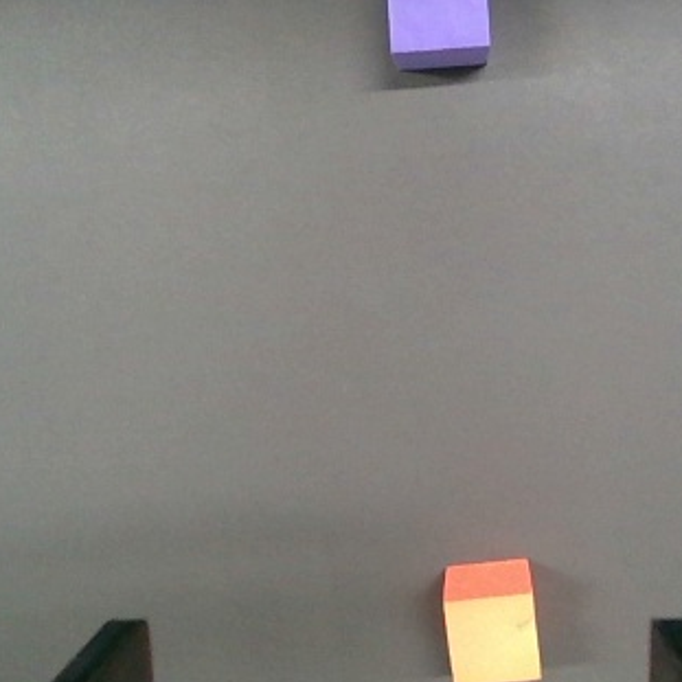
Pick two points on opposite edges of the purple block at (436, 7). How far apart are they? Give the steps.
Real span ≈ 6.2 cm
Edge pixels: (388, 11), (488, 4)
Span in the image = √((488 - 388)² + (11 - 4)²) = 100 px
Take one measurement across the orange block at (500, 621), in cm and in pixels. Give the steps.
Real span ≈ 6.0 cm
Edge pixels: (445, 627), (535, 618)
Span in the image = √((535 - 445)² + (627 - 618)²) = 90 px
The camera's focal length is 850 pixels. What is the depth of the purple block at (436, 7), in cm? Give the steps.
Depth = focal length · real span / span in the image = 850 · 6.2 / 100 = 52.7 cm
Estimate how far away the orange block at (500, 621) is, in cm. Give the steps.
Depth = focal length · real span / span in the image = 850 · 6.0 / 90 = 56.7 cm
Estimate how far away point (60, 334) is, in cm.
61.2
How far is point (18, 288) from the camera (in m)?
0.61
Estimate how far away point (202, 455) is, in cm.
62.0
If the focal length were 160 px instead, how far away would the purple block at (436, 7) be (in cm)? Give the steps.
Depth = focal length · real span / span in the image = 160 · 6.2 / 100 = 9.9 cm
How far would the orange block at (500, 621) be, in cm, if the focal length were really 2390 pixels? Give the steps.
Depth = focal length · real span / span in the image = 2390 · 6.0 / 90 = 159.3 cm
